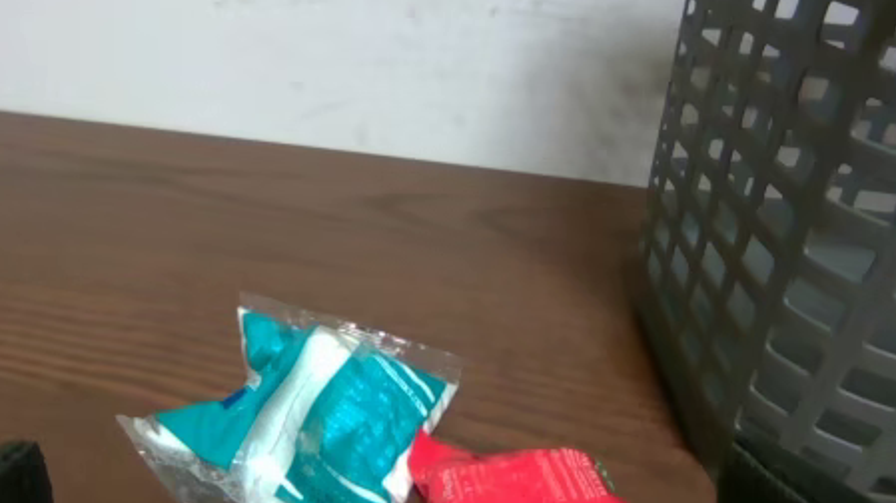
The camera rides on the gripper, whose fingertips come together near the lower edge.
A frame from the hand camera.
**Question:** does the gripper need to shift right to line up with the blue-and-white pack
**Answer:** No

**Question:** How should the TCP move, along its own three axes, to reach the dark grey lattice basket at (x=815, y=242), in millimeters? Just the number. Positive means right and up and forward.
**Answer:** (165, -27, 138)

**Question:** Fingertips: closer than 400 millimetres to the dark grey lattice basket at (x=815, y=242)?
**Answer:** Yes

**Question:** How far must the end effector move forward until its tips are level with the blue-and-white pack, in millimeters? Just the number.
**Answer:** 102

